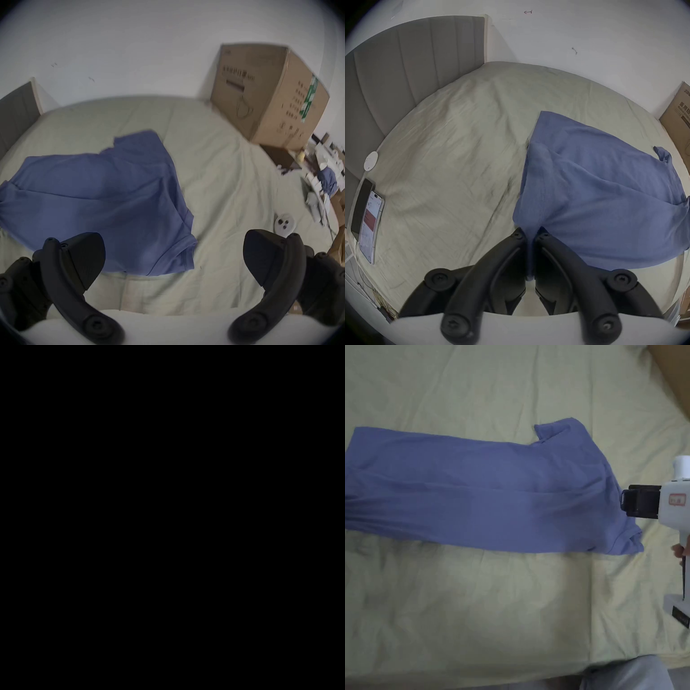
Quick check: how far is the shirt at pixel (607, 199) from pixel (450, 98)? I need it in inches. 20.2 inches
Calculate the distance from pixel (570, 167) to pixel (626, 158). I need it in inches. 7.2 inches
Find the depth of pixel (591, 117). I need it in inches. 12.8 inches
